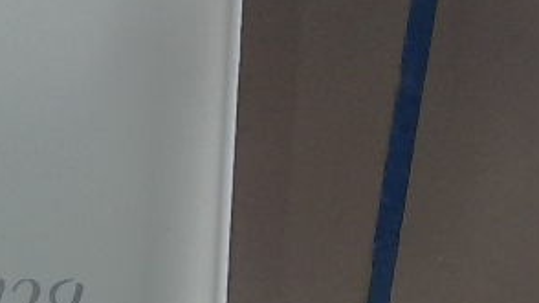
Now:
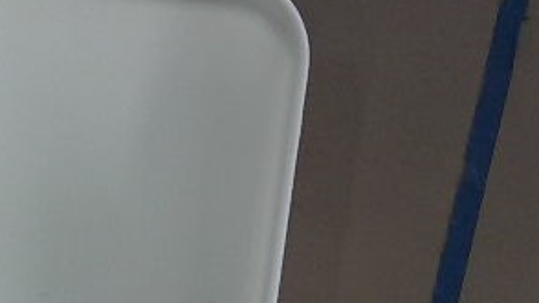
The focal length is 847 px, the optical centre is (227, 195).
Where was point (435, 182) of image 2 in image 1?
[374, 95]
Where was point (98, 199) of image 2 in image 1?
[48, 138]
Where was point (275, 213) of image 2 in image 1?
[222, 138]
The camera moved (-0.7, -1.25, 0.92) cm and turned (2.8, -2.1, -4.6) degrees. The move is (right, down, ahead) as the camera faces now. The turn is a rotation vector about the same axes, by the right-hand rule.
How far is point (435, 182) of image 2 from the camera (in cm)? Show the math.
In image 1: (374, 95)
Lens distortion: small
With the camera's turn undone = (374, 95) rotated by (-2.8, 2.1, 4.6) degrees = (411, 150)
Parallax in y = 150 - 182 = -32 px
Pixels from centre = 150 - 195 = -45 px
Depth = (focal length * move down - pixels from centre * move ahead) / parallax = (847 * (-1.25) - (-45) * 0.92) / (-32) = (-1058.75 - (-41.4)) / (-32) = -1017.35 / (-32) = 31.8 cm
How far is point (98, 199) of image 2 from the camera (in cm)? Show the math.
In image 1: (48, 138)
Lens distortion: small
With the camera's turn undone = (48, 138) rotated by (-2.8, 2.1, 4.6) degrees = (84, 167)
Parallax in y = 167 - 199 = -32 px
Pixels from centre = 167 - 195 = -28 px
Depth = (focal length * move down - pixels from centre * move ahead) / parallax = (847 * (-1.25) - (-28) * 0.92) / (-32) = (-1058.75 - (-25.76)) / (-32) = -1032.99 / (-32) = 32.3 cm
